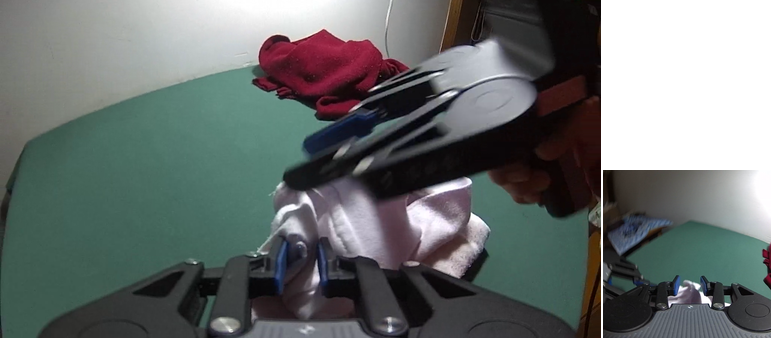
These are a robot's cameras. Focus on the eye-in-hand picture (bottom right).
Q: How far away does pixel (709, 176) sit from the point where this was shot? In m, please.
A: 0.424 meters
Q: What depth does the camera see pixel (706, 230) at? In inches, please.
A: 18.0 inches
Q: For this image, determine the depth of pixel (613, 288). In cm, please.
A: 9.0 centimeters
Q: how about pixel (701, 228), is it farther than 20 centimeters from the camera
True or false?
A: True
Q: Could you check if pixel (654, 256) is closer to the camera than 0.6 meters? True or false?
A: True
